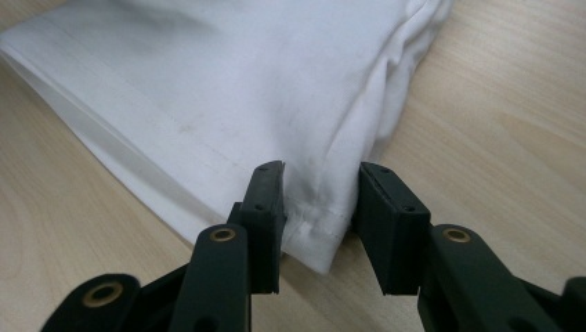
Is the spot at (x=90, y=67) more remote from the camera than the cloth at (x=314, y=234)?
Yes.

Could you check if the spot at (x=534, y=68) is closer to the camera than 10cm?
No.

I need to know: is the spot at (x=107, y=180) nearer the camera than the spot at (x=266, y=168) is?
No.

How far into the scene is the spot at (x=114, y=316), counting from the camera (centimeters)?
4.9cm.

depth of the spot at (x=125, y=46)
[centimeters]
16.3cm.

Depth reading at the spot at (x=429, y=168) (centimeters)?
12.9cm.

